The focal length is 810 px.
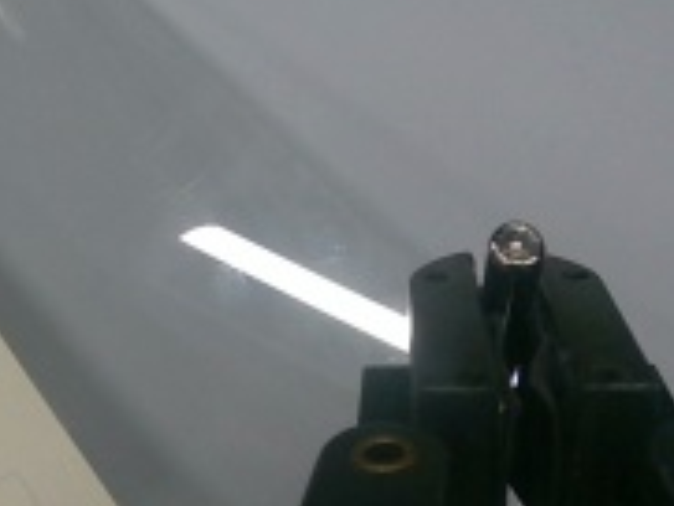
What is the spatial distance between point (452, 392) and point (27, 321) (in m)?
0.13

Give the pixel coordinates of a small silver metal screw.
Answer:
(515,251)

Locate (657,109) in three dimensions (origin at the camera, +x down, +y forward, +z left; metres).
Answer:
(-0.038, 0.208, -0.085)

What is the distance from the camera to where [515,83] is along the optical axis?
211mm

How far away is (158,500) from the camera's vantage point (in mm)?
166

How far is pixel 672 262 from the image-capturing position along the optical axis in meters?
0.19

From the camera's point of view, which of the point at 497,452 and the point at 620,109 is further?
the point at 620,109

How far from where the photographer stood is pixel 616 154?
202 millimetres

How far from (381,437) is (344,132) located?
0.453ft

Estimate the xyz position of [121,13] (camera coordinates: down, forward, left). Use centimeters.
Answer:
(-6.2, 21.8, 5.5)

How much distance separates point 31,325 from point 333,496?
13.2cm

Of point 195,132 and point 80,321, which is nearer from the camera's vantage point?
point 80,321

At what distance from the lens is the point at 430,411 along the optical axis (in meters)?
0.08

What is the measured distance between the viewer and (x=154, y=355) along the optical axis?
7.04 inches

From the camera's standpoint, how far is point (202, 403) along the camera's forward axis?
174 mm

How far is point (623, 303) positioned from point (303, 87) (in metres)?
0.10

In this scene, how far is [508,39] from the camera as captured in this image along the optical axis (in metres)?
0.22
